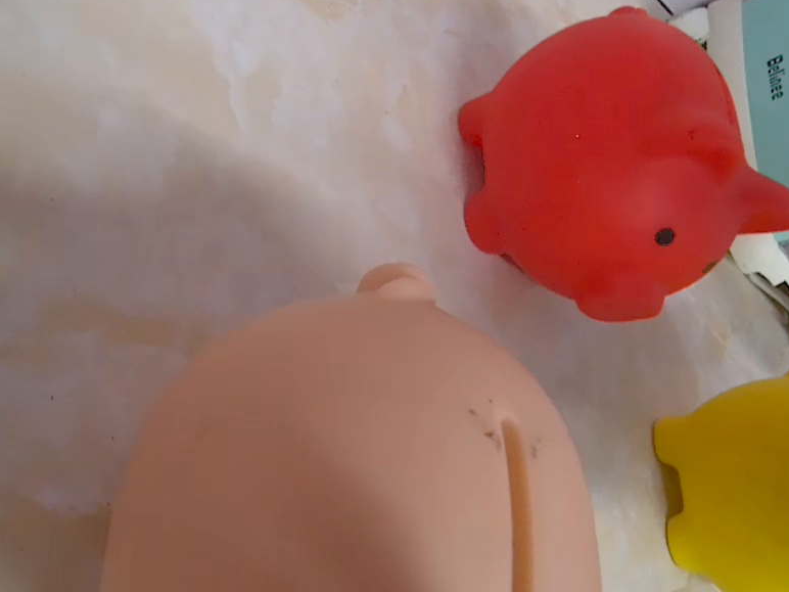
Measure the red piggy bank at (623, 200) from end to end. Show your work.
Real size ≈ 10.8 cm
Edges: (529, 51), (680, 289)
Apparent size = √((680 − 529)² + (289 − 51)²) = 282 px
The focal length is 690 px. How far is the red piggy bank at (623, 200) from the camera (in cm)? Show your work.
Distance from the camera = focal length × real size ÷ apparent size = 690 × 10.8 ÷ 282 = 26.4 cm
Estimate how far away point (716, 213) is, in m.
0.251
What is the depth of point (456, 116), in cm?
32.5
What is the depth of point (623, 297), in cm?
26.9
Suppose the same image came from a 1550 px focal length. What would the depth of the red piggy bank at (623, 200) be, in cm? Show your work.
Distance from the camera = focal length × real size ÷ apparent size = 1550 × 10.8 ÷ 282 = 59.4 cm
